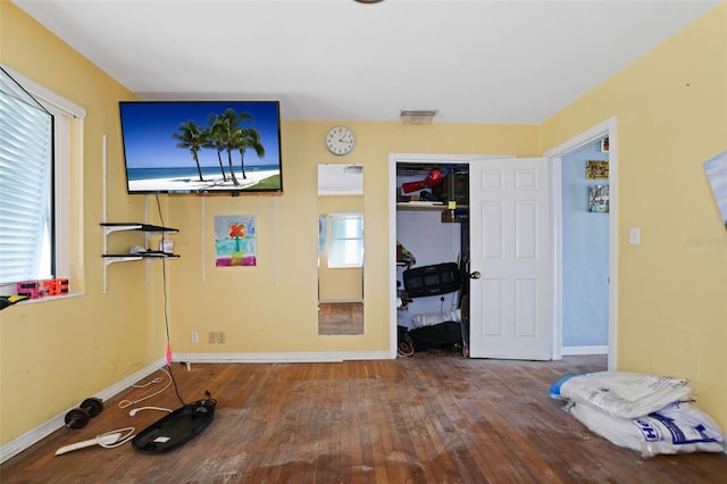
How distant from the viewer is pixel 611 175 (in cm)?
272

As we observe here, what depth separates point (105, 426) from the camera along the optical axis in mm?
2273

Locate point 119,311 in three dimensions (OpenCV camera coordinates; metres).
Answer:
(-2.04, 0.59, 2.84)

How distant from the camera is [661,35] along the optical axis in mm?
2215

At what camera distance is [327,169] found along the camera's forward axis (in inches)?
145

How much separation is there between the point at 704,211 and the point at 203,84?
12.1 ft

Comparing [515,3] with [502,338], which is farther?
[502,338]

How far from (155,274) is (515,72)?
12.3 ft

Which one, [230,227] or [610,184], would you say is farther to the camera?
[230,227]

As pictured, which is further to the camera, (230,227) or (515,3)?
(230,227)

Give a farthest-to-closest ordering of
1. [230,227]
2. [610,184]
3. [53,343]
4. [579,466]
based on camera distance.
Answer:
[230,227] → [610,184] → [53,343] → [579,466]

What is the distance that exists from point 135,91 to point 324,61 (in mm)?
1815

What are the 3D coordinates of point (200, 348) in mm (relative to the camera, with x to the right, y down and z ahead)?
(-1720, 1121, 3578)

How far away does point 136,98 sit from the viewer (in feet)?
10.2

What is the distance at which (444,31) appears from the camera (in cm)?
218

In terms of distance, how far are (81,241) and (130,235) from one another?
576 millimetres

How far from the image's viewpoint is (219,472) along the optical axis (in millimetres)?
1809

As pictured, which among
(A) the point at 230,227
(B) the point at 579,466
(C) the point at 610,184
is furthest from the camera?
(A) the point at 230,227

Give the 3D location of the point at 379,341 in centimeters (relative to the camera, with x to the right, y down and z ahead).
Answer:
(18, 108, 368)

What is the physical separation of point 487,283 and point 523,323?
1.80 ft

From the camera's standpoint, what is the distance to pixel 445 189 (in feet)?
13.3

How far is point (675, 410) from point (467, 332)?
1980 mm

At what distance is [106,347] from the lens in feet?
8.77
